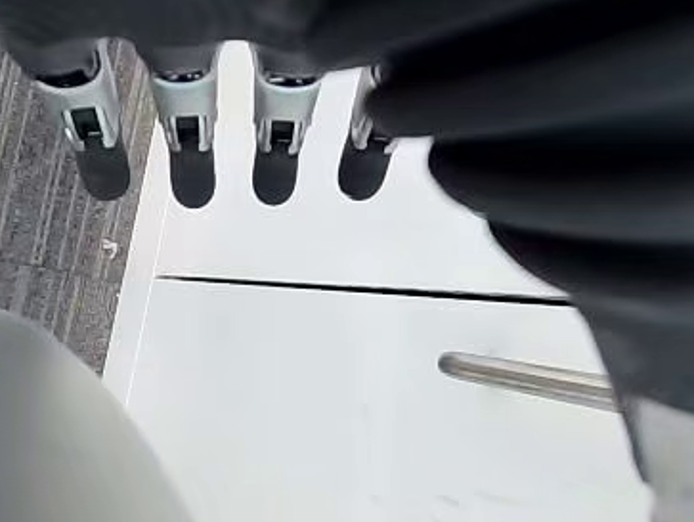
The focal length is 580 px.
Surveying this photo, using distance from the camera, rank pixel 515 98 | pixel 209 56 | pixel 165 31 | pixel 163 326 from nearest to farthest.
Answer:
pixel 515 98 → pixel 165 31 → pixel 209 56 → pixel 163 326

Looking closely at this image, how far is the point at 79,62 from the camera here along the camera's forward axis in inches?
4.15

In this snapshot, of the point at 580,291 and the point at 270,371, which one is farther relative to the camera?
the point at 270,371

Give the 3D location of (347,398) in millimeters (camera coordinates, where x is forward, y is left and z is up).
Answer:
(323, 1, -73)

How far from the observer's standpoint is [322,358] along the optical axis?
0.344 m

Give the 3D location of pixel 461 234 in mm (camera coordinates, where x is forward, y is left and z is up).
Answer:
(274, -51, 13)

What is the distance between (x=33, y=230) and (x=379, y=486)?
0.460m

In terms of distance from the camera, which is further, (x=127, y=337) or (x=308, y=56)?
(x=127, y=337)

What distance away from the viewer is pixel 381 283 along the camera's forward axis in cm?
31.2

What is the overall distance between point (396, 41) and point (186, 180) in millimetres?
117

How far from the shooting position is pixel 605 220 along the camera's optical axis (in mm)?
64

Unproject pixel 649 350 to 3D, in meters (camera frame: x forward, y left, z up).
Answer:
(0.070, -0.032, -0.009)

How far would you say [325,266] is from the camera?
35.1 centimetres

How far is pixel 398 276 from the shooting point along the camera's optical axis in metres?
0.302

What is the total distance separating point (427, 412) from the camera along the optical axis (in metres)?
0.279

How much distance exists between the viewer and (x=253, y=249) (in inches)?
16.82

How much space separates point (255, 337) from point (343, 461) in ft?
0.389

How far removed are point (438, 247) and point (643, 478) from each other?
0.199 meters

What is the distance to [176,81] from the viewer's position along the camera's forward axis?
5.18 inches

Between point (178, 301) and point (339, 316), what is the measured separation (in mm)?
235

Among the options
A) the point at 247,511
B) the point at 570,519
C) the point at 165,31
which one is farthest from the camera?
the point at 247,511

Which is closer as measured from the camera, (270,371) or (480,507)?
(480,507)

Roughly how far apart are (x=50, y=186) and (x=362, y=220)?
410 mm
